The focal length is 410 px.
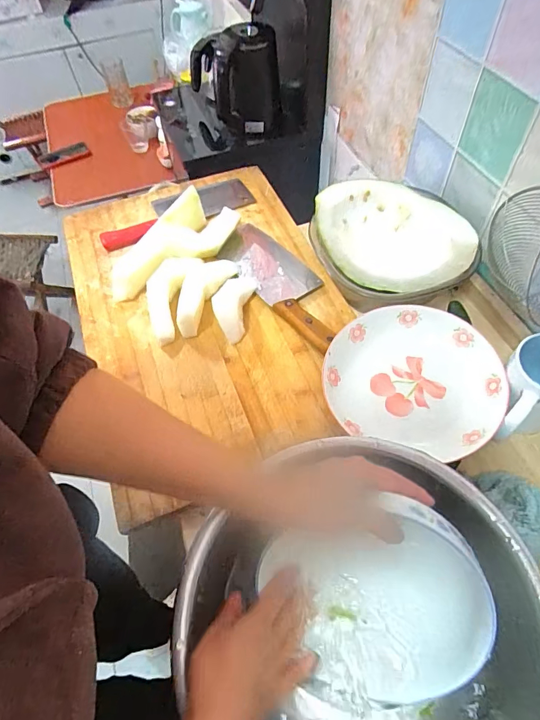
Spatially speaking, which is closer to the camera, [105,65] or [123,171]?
[123,171]

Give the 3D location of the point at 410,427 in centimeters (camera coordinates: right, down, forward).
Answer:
(15.6, 7.6, 45.7)

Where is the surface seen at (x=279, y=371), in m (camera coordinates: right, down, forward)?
(0.011, 0.015, 0.522)

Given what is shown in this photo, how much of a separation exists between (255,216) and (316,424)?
1.263 ft

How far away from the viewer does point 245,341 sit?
1.811 feet

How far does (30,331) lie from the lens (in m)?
0.245

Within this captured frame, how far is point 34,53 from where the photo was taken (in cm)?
168.3

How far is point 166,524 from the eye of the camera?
1.057m

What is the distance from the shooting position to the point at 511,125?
469mm

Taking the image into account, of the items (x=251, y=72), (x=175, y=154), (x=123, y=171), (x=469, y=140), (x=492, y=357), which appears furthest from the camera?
(x=123, y=171)

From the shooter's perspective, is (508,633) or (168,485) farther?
(508,633)

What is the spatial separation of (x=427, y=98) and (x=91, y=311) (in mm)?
574

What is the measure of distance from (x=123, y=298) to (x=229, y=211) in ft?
0.680

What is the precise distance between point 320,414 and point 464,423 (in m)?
0.157

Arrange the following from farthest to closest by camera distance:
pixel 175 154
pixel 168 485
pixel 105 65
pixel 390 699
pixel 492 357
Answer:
1. pixel 105 65
2. pixel 175 154
3. pixel 492 357
4. pixel 390 699
5. pixel 168 485

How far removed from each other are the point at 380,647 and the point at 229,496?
0.689 feet

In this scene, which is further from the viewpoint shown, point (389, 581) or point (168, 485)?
point (389, 581)

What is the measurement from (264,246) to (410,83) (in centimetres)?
32.5

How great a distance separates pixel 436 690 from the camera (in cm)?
32.3

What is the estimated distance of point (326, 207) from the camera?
54.5cm

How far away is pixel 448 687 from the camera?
320 mm

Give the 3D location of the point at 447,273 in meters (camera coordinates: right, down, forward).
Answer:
(0.233, -0.114, 0.540)

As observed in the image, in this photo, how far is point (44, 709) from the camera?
0.152 metres
